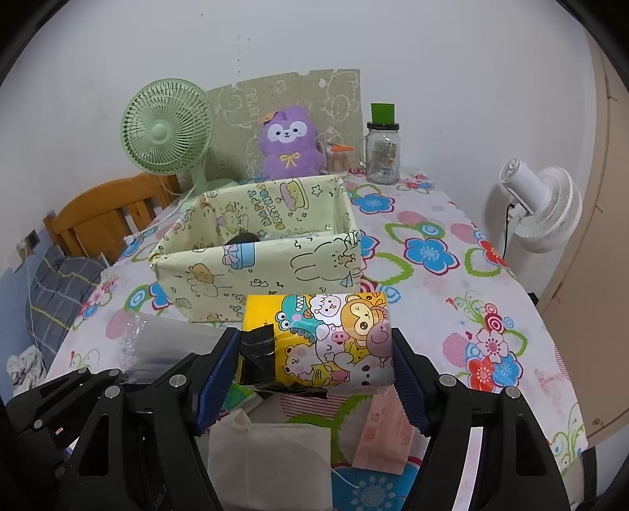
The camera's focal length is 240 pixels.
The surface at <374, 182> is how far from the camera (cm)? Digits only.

52

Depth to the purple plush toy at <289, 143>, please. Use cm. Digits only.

48

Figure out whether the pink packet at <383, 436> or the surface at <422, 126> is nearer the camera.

pink packet at <383, 436>

